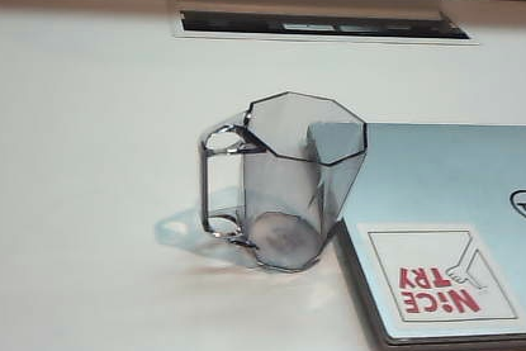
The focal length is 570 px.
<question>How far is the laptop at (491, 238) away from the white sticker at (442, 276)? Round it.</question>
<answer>~6 centimetres</answer>
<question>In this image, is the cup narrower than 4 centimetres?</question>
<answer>Nope</answer>
